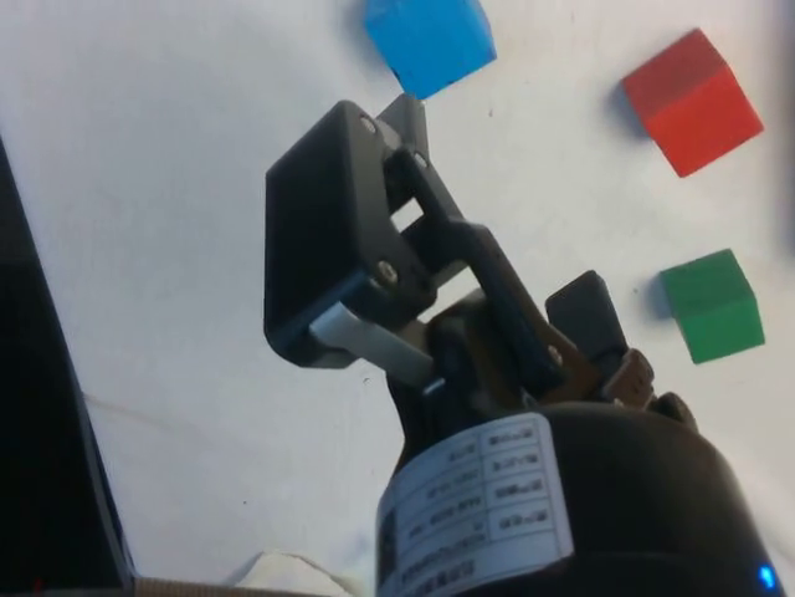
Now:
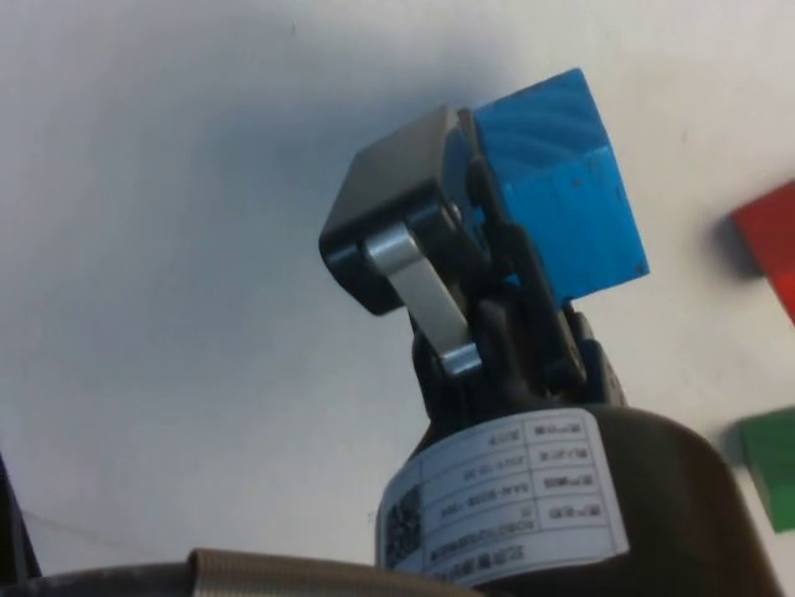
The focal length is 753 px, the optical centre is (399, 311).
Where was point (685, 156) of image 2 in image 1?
[575, 34]
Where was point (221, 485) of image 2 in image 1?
[241, 358]
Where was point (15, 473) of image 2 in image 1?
[74, 354]
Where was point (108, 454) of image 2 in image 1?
[148, 332]
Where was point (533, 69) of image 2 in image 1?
out of view
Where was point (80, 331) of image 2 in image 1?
[119, 219]
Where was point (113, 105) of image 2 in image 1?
[134, 21]
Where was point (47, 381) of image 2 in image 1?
[96, 265]
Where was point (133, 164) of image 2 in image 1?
[152, 70]
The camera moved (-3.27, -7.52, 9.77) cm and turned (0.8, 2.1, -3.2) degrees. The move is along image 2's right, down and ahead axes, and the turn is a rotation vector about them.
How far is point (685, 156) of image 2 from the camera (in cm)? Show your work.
Match in image 1: (575, 34)
Lens distortion: small
Without the rotation = (575, 34) rotated by (-0.8, -2.1, 3.2) degrees = (560, 57)
Shift in x = 560 - 685 = -125 px
Pixels from centre = 560 - 399 = 161 px
Depth = (focal length · move right - pixels from centre · move ahead) / shift = (753 · (-3.27) - 161 · 9.77) / (-125) = (-2462.31 - 1572.97) / (-125) = -4035.28 / (-125) = 32.3 cm
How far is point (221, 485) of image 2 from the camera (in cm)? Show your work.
Match in image 1: (241, 358)
Lens distortion: small
Without the rotation = (241, 358) rotated by (-0.8, -2.1, 3.2) degrees = (209, 359)
Shift in y = 359 - 485 = -126 px
Pixels from centre = 359 - 311 = 48 px
Depth = (focal length · move down - pixels from centre · move ahead) / shift = (753 · (-7.52) - 48 · 9.77) / (-126) = (-5662.56 - 468.96) / (-126) = -6131.52 / (-126) = 48.7 cm
